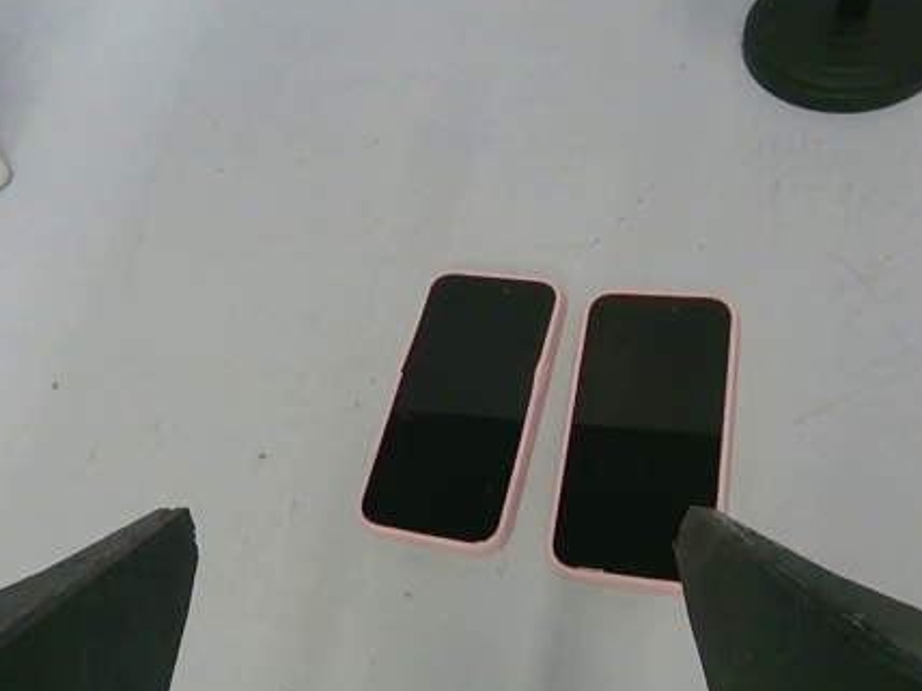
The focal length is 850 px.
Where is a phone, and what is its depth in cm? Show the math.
Location: (446, 472)
Edge pixels: (396, 390), (534, 424)
Apparent size = sqrt((534 - 396)**2 + (424 - 390)**2) = 142 px
True size ~ 7.4 cm
Depth = focal length * true size / apparent size = 850 * 7.4 / 142 = 44.3 cm
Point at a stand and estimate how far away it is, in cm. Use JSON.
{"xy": [854, 31], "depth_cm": 45.9}
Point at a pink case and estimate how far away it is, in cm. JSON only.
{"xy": [496, 543], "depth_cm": 39.1}
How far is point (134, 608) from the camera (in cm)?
12.2
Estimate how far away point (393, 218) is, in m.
0.495
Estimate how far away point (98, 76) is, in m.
0.619
